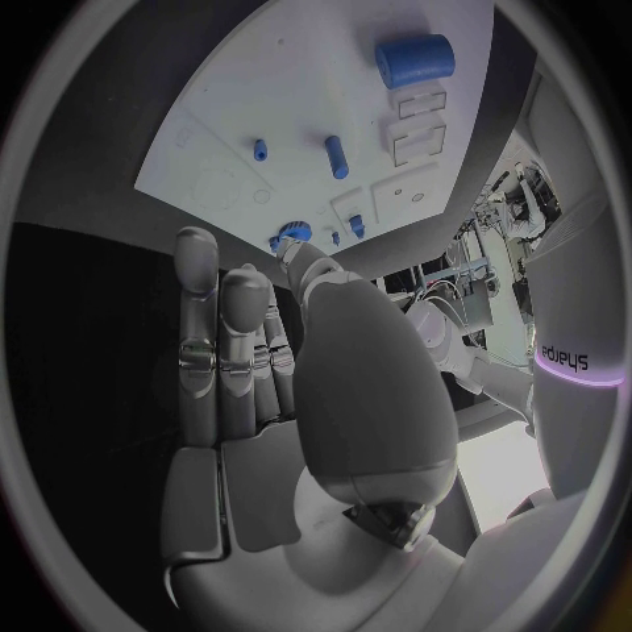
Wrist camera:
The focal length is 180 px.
[request] Would you say the spot at pixel [425, 166] or the spot at pixel [316, 223] is farther from the camera? Reply in plain English.
[reply] Checking the spot at pixel [425, 166] against the spot at pixel [316, 223], the farther from the camera turns out to be the spot at pixel [316, 223].
[request] Do you think the spot at pixel [215, 131] or the spot at pixel [337, 227] is closer to the camera? Reply in plain English.
[reply] From the camera's viewpoint, the closer of the spot at pixel [215, 131] and the spot at pixel [337, 227] is the spot at pixel [215, 131].
[request] The spot at pixel [407, 153] or the spot at pixel [287, 196], farther from camera? Reply in plain English.
[reply] Given the spot at pixel [407, 153] and the spot at pixel [287, 196], the farther one from the lens is the spot at pixel [287, 196].
[request] Estimate the distance from the camera to the spot at pixel [236, 232]. No need to be exact. Reply in plain English.
[reply] The scene depth at the spot at pixel [236, 232] is 262 millimetres.
[request] I want to know how far the spot at pixel [337, 227] is from the spot at pixel [407, 153]. No need to be exact. Reply in plain English.
[reply] Measured in 3D, the distance from the spot at pixel [337, 227] to the spot at pixel [407, 153] is 178 millimetres.
[request] Work out how far the spot at pixel [236, 232] is from the spot at pixel [287, 196]. No need to be exact. Reply in plain English.
[reply] The actual distance between the spot at pixel [236, 232] and the spot at pixel [287, 196] is close to 101 millimetres.
